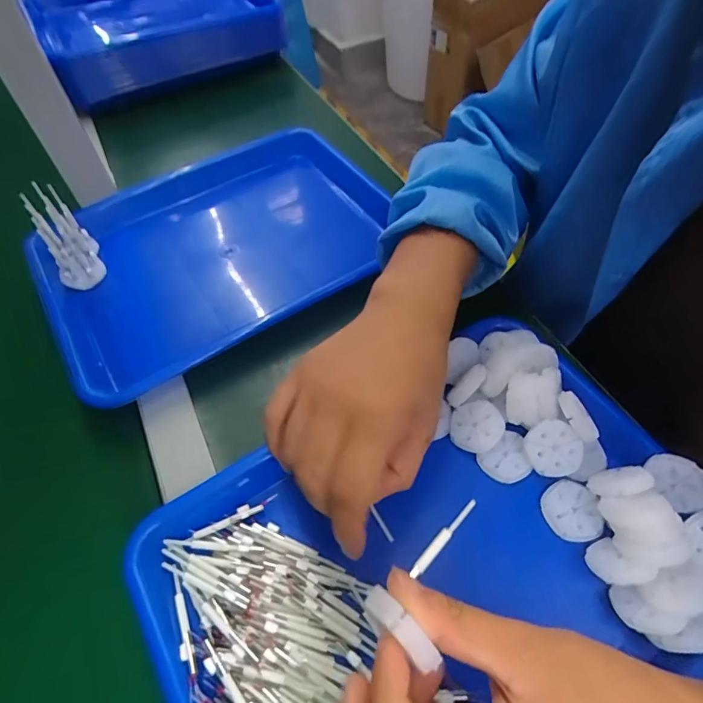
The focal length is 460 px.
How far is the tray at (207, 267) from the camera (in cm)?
47.3
